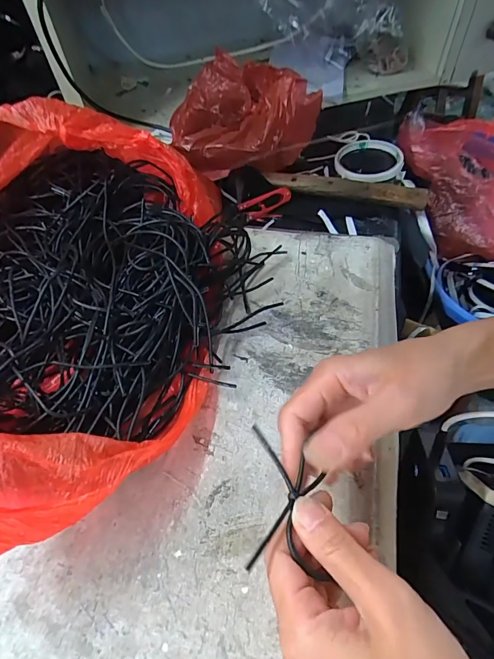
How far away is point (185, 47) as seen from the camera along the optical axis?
0.886m

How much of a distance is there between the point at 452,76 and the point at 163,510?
0.745m

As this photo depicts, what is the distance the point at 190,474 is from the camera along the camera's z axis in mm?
280

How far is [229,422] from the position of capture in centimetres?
30.0

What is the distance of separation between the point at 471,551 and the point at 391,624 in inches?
7.40

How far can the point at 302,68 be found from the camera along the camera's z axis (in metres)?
0.635

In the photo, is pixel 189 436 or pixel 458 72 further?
pixel 458 72

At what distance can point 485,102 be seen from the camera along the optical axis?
178.0 cm

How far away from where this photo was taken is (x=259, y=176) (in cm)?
47.8

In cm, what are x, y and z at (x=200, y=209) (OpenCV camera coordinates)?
(-4.6, -12.0, 39.3)

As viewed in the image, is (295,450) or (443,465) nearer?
(295,450)

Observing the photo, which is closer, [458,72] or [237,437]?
[237,437]

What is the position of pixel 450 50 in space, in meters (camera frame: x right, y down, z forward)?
(0.302, -0.415, 0.585)

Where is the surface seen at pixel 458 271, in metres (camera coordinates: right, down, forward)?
(0.324, -0.089, 0.602)

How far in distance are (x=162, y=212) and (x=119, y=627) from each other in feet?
1.072

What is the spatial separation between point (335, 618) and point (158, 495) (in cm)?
14.6

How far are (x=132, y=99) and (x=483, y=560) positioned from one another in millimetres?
780

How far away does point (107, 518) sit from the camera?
26.5cm

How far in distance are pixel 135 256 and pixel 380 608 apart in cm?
29.9

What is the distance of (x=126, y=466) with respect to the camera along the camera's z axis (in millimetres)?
241

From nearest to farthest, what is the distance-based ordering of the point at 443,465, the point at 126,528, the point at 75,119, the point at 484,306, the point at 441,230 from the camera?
the point at 126,528 → the point at 443,465 → the point at 75,119 → the point at 484,306 → the point at 441,230

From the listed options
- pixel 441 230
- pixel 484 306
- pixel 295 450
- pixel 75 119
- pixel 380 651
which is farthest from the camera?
pixel 441 230

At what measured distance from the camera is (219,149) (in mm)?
446
